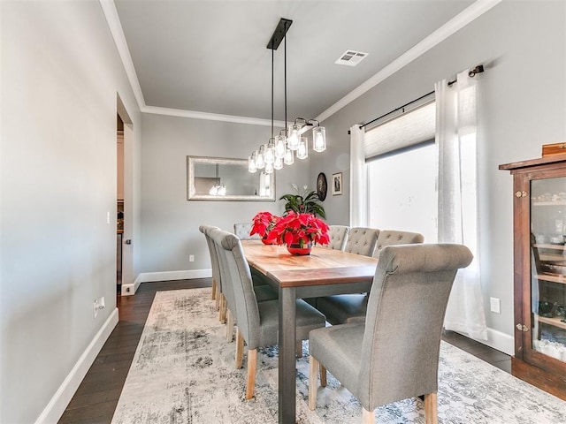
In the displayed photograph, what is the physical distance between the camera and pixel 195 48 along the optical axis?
2930mm

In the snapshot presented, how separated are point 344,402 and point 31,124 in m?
2.08

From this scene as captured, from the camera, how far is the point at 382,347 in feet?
3.66

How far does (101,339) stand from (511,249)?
10.7 feet

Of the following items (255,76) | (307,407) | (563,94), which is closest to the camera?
(307,407)

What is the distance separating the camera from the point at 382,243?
7.73 feet

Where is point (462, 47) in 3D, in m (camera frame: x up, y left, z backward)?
(1.45, -1.58, -2.53)

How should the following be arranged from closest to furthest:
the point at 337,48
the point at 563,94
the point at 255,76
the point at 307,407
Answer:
1. the point at 307,407
2. the point at 563,94
3. the point at 337,48
4. the point at 255,76

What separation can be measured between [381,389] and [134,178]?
155 inches

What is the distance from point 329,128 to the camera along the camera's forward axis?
4836 millimetres

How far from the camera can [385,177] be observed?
12.1 feet

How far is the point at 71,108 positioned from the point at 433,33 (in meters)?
3.06

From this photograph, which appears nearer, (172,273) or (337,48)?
(337,48)

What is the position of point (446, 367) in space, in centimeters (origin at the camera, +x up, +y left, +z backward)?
(-107, -112, -197)

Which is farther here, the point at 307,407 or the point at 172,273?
the point at 172,273

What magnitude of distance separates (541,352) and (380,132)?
8.68 feet

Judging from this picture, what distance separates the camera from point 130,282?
3.86 metres

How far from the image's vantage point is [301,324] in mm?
1675

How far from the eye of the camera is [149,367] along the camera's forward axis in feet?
6.43

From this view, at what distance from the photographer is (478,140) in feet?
7.80

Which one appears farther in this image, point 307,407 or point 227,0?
point 227,0

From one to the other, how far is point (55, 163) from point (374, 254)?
229 cm

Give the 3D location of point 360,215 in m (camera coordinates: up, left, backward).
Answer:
(-0.04, -1.03, -3.83)
